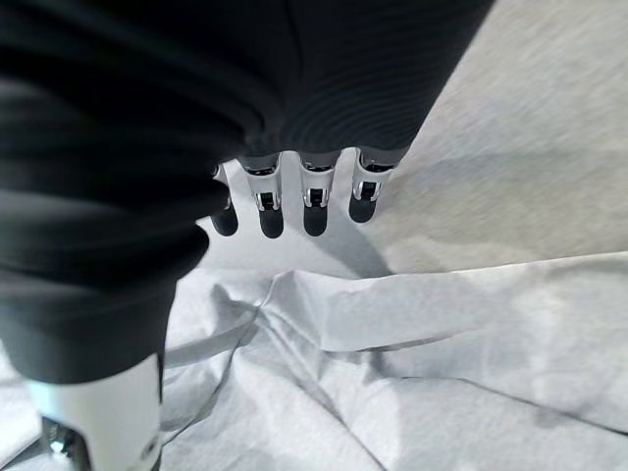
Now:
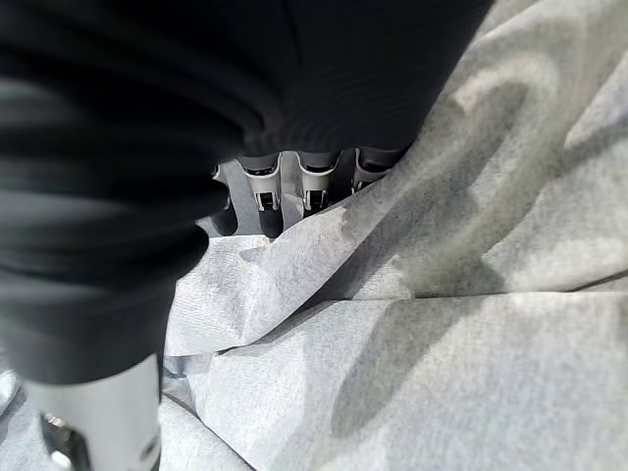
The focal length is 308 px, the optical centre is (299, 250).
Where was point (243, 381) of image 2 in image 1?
[358, 375]
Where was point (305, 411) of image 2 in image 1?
[400, 406]
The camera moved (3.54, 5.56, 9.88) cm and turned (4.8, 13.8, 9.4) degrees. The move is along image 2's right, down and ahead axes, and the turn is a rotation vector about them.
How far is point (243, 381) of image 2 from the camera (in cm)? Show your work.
Same point in image 1: (358, 375)
Lens distortion: small
Corrected for the turn = (358, 375) rotated by (-4.8, -13.8, -9.4) degrees = (306, 397)
Parallax in x = 306 - 243 = 63 px
Pixels from centre = 306 - 299 = 7 px
Depth = (focal length × move right - pixels from centre × move ahead) / parallax = (308 × 3.54 - 7 × 9.88) / 63 = (1090.32 - 69.16) / 63 = 1021.16 / 63 = 16.2 cm
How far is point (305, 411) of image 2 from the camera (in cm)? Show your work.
Same point in image 1: (400, 406)
Lens distortion: small
Corrected for the turn = (400, 406) rotated by (-4.8, -13.8, -9.4) degrees = (351, 417)
Parallax in x = 351 - 305 = 46 px
Pixels from centre = 351 - 299 = 52 px
Depth = (focal length × move right - pixels from centre × move ahead) / parallax = (308 × 3.54 - 52 × 9.88) / 46 = (1090.32 - 513.76) / 46 = 576.56 / 46 = 12.5 cm
